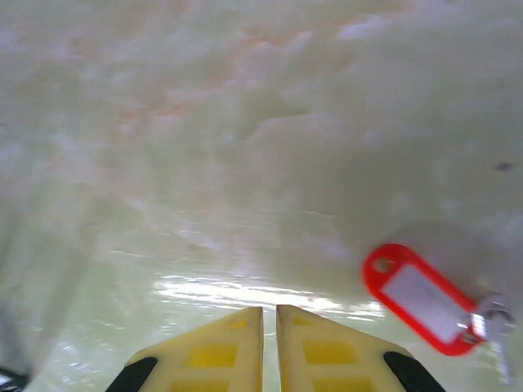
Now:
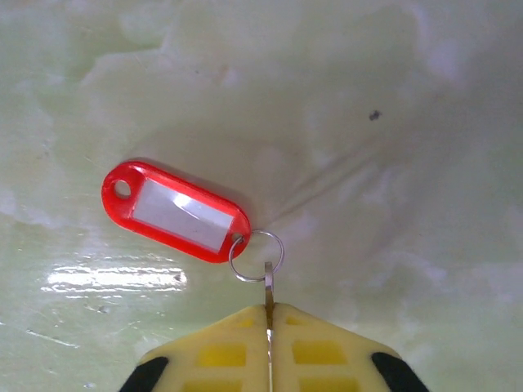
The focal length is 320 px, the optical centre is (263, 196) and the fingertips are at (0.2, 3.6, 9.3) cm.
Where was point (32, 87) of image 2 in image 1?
[211, 144]
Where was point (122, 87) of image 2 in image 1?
[278, 144]
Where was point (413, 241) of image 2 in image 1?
out of view
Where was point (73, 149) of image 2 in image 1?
[237, 190]
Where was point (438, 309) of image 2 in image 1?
out of view
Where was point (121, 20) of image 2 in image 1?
[282, 95]
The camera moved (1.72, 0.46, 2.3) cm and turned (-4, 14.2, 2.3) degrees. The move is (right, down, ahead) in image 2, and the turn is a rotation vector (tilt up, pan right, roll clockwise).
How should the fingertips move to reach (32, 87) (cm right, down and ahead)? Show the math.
Same point in image 1: (211, 144)
Lens distortion: small
Corrected for the turn = (211, 144) rotated by (4, -14.2, -2.3) degrees = (120, 120)
Shift in x = 120 − 32 = 88 px
Pixels from centre = 120 − 263 = -143 px
Depth = (focal length × move right − pixels from centre × move ahead) / shift = (320 × 1.72 − (-143) × 2.3) / 88 = (550.4 − (-328.9)) / 88 = 879.3 / 88 = 10.0 cm
Right of the camera = (x − centre x) × depth / focal length = (32 − 263) × 10.0 / 320 = -7.2 cm
Down from the camera = (y − centre y) × depth / focal length = (87 − 196) × 10.0 / 320 = -3.4 cm
Offset = (right, down, depth) − fingertips = (-7.2, -3.4, 10.0) − (0.2, 3.6, 9.3) = (-7.4, -7.0, 0.7) cm
Would the fingertips close on that exact spot? no
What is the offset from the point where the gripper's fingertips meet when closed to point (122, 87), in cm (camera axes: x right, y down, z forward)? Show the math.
Same point in image 1: (278, 144)
Lens distortion: small
Corrected for the turn = (278, 144) rotated by (4, -14.2, -2.3) degrees = (195, 120)
Shift in x = 195 − 122 = 73 px
Pixels from centre = 195 − 263 = -68 px
Depth = (focal length × move right − pixels from centre × move ahead) / shift = (320 × 1.72 − (-68) × 2.3) / 73 = (550.4 − (-156.4)) / 73 = 706.8 / 73 = 9.7 cm
Right of the camera = (x − centre x) × depth / focal length = (122 − 263) × 9.7 / 320 = -4.3 cm
Down from the camera = (y − centre y) × depth / focal length = (87 − 196) × 9.7 / 320 = -3.3 cm
Offset = (right, down, depth) − fingertips = (-4.3, -3.3, 9.7) − (0.2, 3.6, 9.3) = (-4.5, -6.9, 0.4) cm
Would the fingertips close on that exact spot? no
